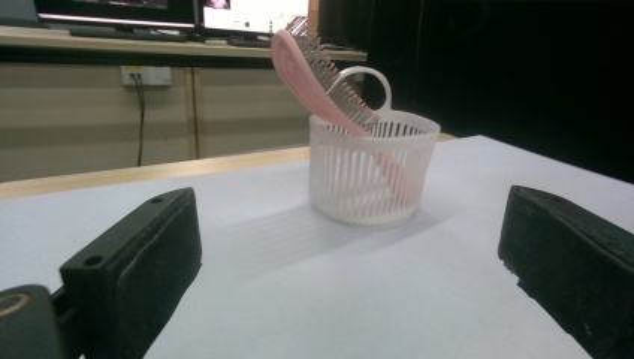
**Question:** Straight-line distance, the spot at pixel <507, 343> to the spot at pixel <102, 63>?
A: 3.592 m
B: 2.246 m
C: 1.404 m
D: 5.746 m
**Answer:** C

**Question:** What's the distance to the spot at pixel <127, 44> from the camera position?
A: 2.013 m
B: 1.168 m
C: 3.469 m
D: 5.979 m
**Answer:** B

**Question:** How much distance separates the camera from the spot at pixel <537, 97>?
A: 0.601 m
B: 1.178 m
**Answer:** B

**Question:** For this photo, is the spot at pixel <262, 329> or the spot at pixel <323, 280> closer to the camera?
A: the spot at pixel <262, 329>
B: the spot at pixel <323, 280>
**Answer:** A

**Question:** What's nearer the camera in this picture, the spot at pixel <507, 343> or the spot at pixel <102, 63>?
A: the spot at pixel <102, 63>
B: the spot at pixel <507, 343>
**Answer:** B

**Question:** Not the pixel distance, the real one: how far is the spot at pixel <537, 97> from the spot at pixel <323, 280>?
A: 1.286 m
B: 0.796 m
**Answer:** A

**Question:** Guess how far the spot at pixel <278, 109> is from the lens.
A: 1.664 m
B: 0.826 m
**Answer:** A

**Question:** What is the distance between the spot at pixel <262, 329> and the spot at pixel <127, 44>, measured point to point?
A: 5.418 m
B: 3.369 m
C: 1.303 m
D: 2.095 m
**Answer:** C

